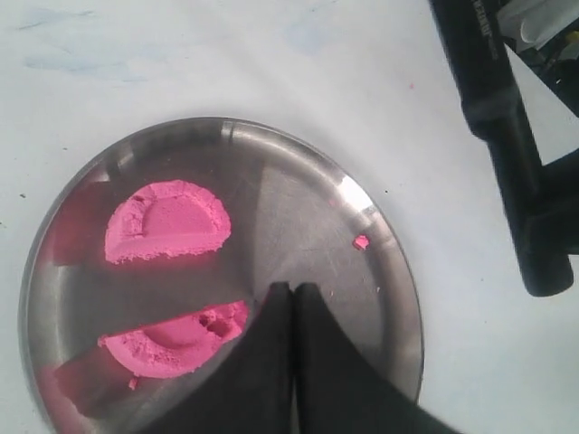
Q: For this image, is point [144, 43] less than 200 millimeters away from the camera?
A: No.
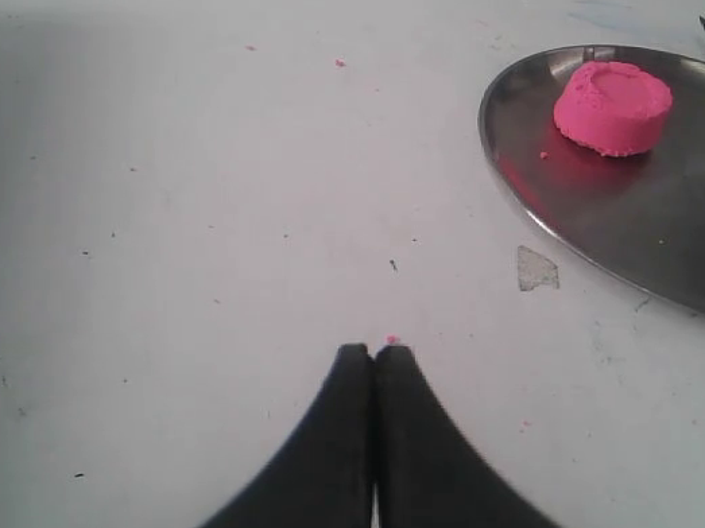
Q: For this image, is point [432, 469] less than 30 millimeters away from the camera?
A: No.
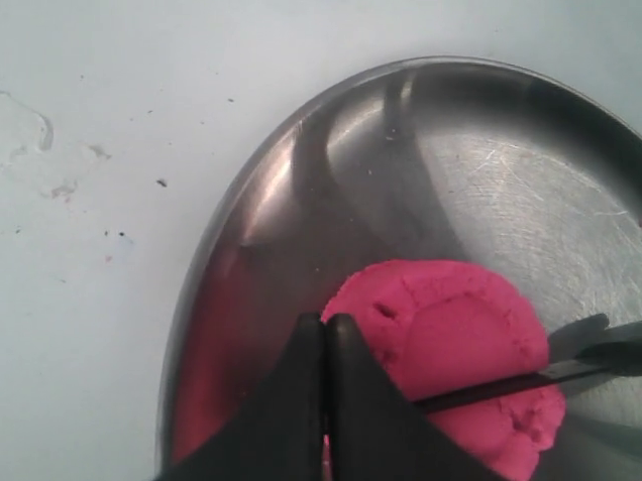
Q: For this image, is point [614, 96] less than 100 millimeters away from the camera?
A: No.
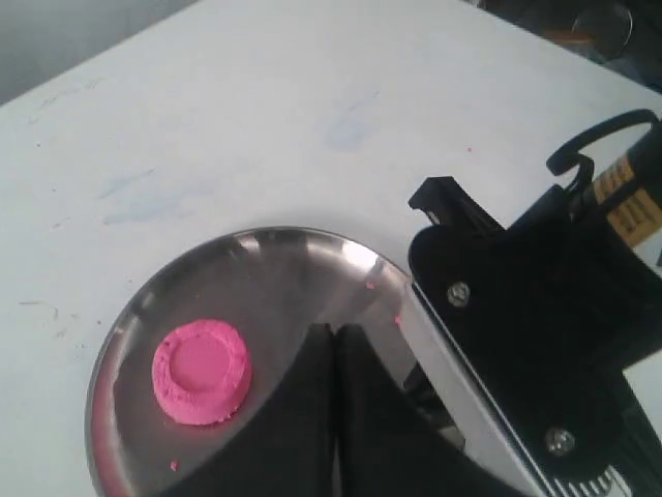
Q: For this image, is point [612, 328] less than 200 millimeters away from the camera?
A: Yes.
